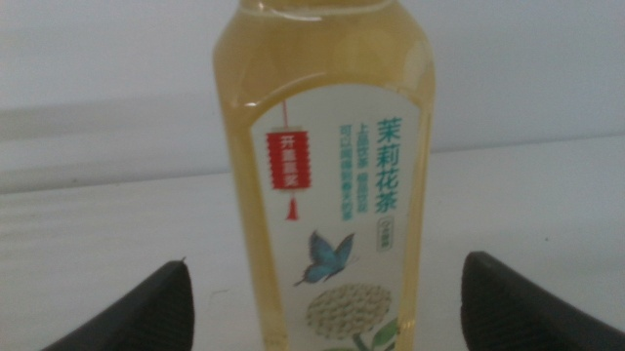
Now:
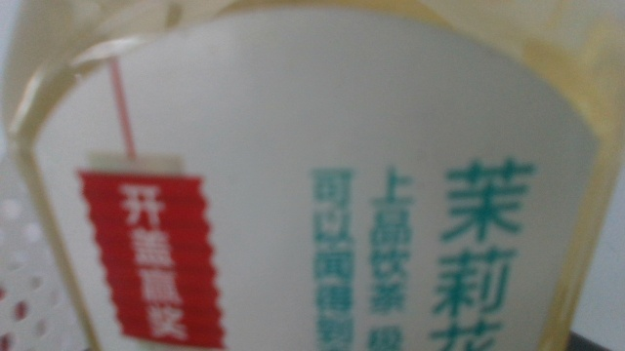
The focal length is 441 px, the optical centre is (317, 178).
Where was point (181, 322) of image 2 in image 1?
on the gripper
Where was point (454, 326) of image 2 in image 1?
on the gripper
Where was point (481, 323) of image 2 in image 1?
on the gripper
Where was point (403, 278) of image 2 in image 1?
moved
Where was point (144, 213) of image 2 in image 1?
moved
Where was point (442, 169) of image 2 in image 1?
moved
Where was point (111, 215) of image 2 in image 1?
moved
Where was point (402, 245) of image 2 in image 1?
moved
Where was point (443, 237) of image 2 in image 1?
moved
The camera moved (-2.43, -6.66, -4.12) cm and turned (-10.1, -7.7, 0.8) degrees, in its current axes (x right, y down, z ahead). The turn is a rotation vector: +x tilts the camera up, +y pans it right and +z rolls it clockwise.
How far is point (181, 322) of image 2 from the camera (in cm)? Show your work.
Same point in image 1: it moves with the camera, so can't triangulate
Depth by eye: about 8.8 cm
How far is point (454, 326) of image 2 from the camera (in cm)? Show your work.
Same point in image 1: it moves with the camera, so can't triangulate
Depth by eye: about 10.6 cm
